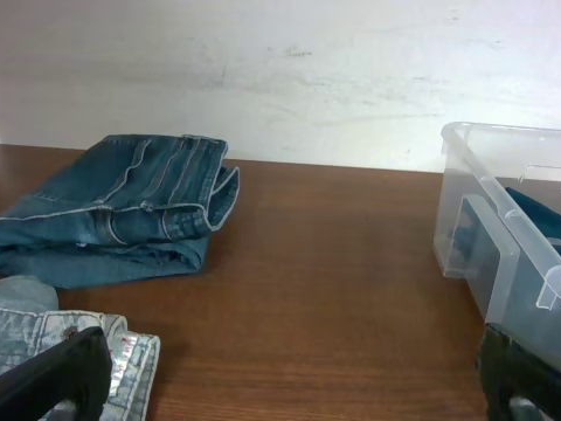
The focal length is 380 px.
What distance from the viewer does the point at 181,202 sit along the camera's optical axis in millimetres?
375

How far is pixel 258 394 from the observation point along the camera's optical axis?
0.269m

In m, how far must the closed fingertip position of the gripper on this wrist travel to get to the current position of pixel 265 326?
0.239

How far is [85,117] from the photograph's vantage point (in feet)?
2.073

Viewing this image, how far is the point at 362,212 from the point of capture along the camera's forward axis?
0.496 m

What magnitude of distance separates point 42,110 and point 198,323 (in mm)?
515

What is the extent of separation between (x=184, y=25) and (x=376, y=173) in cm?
36.1

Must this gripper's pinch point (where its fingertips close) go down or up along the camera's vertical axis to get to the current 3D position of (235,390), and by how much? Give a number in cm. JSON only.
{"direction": "down", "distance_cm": 9.5}

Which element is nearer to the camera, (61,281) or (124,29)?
(61,281)

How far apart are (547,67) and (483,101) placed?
92 millimetres

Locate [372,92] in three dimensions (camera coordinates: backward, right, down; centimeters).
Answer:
(-56.1, 13.7, -17.5)

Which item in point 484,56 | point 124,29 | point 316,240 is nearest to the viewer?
point 316,240

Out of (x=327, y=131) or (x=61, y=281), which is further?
(x=327, y=131)

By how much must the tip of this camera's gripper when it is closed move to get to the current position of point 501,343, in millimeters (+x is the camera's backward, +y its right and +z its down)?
(13, 47, -4)

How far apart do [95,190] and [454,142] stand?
0.374 metres

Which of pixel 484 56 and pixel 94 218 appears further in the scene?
pixel 484 56

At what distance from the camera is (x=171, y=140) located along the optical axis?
510 mm

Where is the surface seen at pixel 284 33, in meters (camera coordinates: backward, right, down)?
(-0.535, 0.006, -0.250)

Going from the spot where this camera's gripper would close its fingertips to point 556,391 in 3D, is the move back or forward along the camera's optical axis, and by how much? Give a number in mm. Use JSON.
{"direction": "back", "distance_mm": 30}

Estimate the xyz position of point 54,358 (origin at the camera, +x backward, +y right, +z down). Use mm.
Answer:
(-77, -45, 30)

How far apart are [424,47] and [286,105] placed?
0.214 m

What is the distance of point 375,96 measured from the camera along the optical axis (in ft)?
1.847

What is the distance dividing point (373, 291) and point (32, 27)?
0.611 metres

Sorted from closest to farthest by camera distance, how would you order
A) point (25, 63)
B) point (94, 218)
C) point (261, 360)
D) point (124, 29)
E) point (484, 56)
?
point (261, 360), point (94, 218), point (484, 56), point (124, 29), point (25, 63)

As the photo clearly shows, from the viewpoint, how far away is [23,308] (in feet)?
0.920

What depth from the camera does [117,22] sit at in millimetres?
554

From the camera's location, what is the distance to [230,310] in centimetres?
34.0
